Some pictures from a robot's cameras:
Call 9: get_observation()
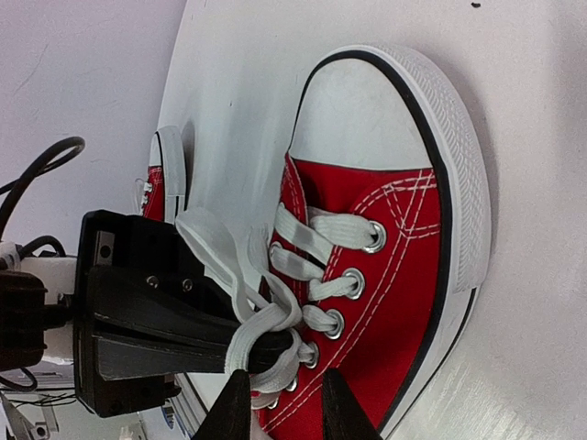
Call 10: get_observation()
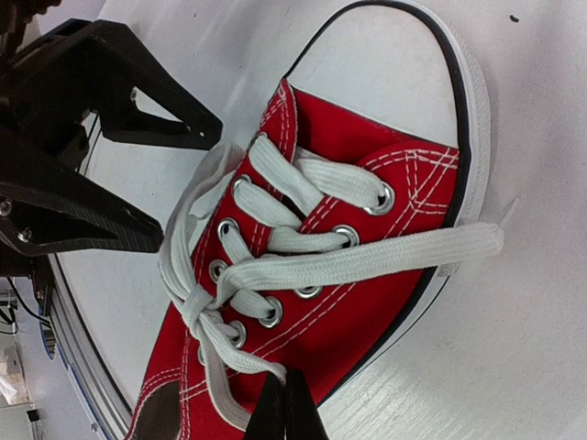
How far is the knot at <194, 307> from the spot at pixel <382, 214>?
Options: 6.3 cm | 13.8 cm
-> 6.3 cm
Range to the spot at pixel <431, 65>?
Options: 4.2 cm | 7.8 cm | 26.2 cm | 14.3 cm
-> 7.8 cm
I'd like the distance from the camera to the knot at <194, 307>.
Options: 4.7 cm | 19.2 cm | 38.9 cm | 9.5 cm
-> 9.5 cm
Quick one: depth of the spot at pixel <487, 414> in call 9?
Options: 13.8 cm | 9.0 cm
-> 9.0 cm
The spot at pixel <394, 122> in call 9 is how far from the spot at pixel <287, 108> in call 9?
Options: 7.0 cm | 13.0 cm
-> 13.0 cm
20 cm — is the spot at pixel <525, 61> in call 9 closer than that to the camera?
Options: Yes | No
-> Yes
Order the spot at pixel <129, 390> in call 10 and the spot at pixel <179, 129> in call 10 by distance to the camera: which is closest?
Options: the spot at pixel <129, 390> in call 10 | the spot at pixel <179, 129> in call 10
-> the spot at pixel <179, 129> in call 10
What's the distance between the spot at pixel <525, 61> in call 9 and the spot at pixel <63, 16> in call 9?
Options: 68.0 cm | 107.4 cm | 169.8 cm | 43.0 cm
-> 68.0 cm
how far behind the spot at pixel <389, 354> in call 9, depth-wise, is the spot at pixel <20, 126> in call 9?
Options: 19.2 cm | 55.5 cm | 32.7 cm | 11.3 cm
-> 32.7 cm
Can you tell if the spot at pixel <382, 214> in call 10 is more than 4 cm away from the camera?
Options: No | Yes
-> Yes
